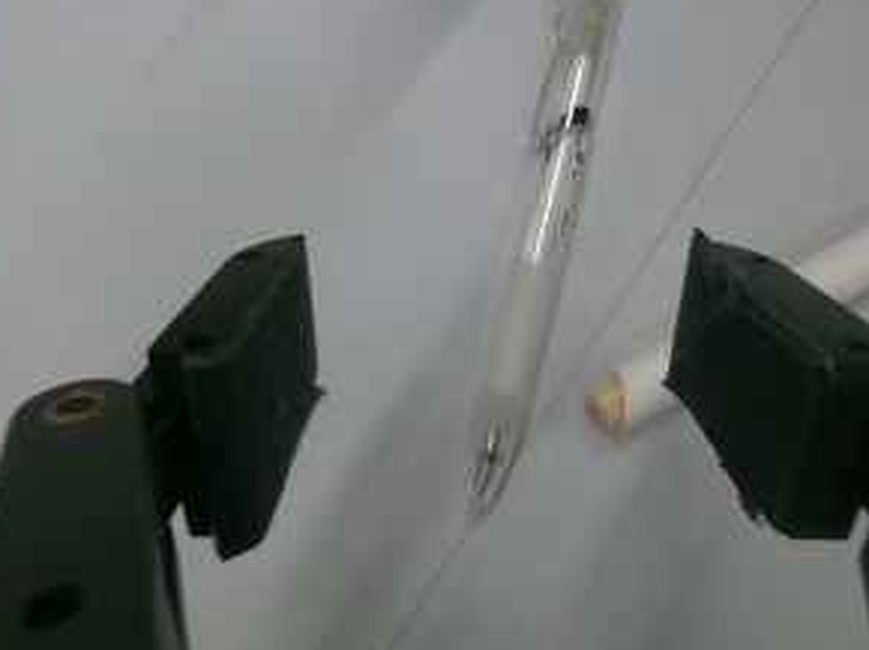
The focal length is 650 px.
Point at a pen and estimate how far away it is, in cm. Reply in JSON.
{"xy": [501, 378], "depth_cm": 14.9}
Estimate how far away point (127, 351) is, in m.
0.154
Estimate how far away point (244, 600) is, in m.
0.138
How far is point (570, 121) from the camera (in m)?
0.166
